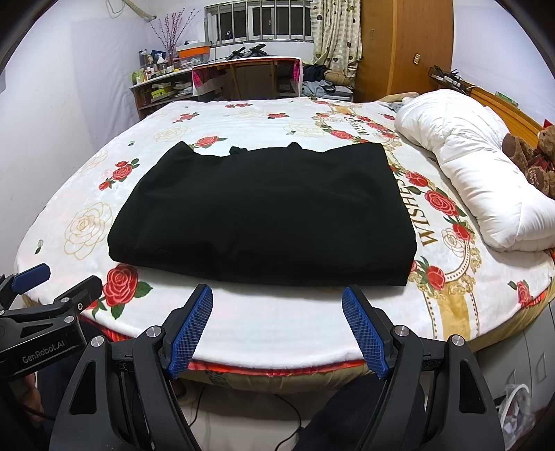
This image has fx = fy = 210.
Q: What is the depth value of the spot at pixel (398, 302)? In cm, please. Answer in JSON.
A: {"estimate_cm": 28.9}
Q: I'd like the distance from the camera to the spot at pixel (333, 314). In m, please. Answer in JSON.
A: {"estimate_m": 0.290}
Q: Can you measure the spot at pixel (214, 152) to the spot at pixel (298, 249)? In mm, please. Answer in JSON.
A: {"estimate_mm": 517}
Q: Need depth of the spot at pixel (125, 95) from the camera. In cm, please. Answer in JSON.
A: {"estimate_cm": 127.9}
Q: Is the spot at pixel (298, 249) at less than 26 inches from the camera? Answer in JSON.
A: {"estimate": true}
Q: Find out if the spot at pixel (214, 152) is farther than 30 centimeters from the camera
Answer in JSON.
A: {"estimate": true}
